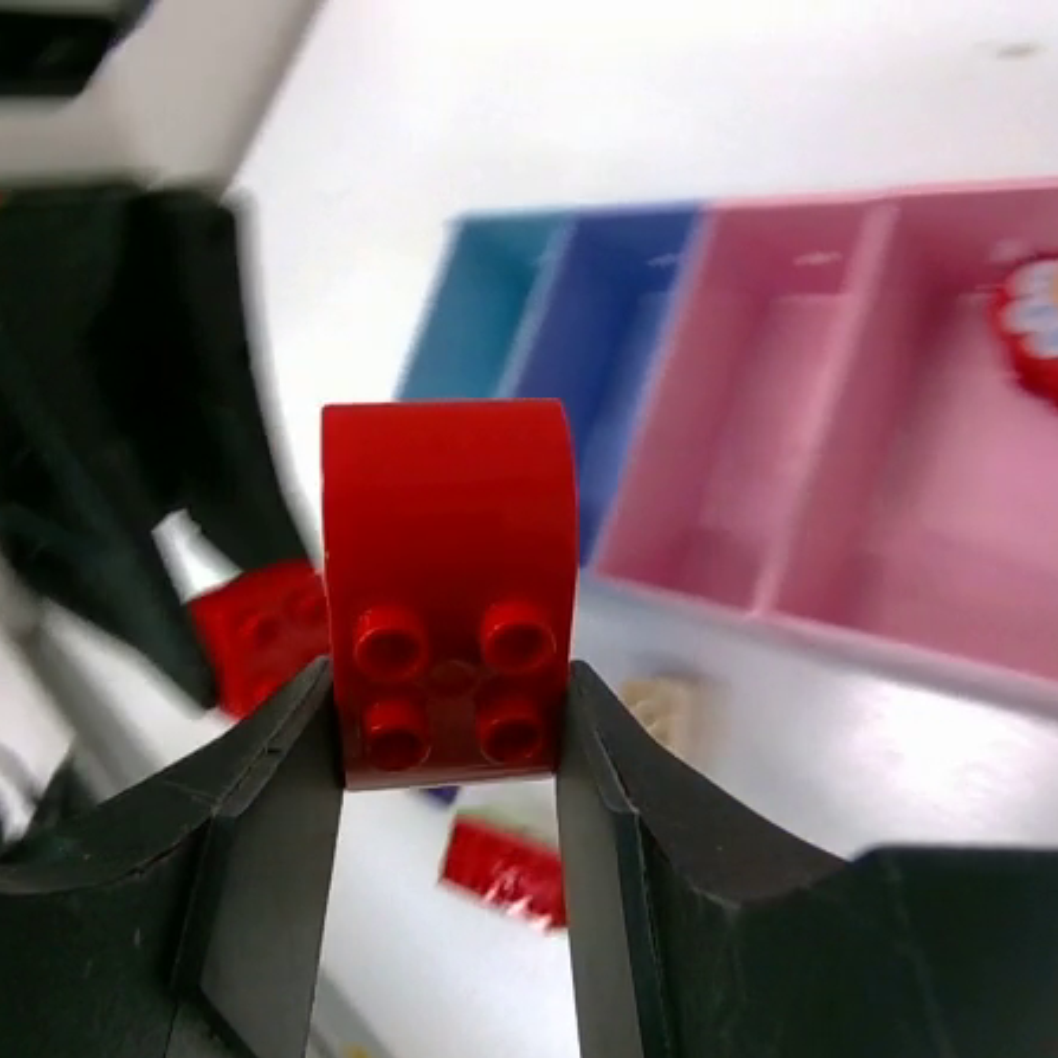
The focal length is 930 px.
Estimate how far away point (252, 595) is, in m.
0.224
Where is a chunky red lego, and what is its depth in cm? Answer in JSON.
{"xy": [448, 495], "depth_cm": 11.4}
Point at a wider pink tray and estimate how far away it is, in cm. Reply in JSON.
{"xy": [848, 479], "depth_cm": 35.7}
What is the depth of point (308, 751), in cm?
11.4
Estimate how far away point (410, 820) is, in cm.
49.3
